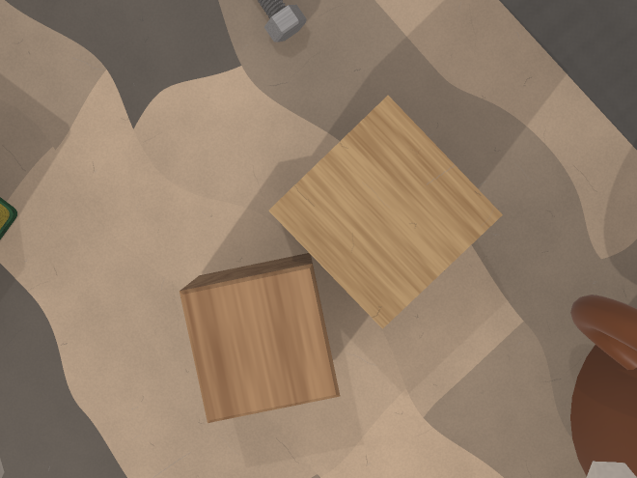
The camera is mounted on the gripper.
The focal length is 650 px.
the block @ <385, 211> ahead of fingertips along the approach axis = 105 millimetres.
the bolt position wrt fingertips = 13 millimetres to the left; 30 millimetres up; 176 millimetres forward.
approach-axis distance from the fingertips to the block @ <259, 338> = 92 millimetres.
